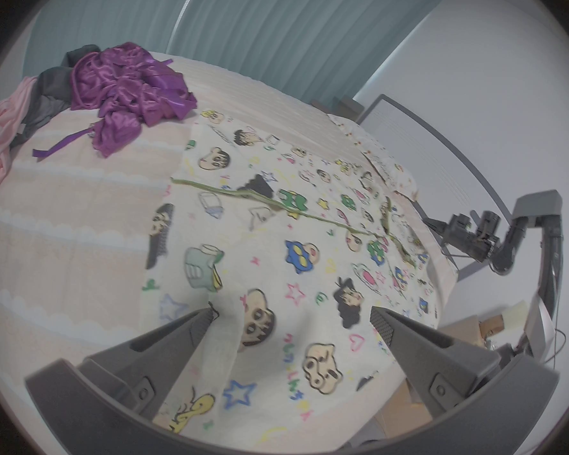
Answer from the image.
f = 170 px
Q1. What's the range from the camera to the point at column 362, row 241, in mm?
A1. Around 274 mm.

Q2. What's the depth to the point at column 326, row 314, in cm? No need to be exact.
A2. Around 16 cm.

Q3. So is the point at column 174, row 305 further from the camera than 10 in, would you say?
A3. No.

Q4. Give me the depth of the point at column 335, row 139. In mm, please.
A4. Around 706 mm.

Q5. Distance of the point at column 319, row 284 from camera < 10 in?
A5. Yes.

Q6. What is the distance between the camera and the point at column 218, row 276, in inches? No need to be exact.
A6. Around 5 in.

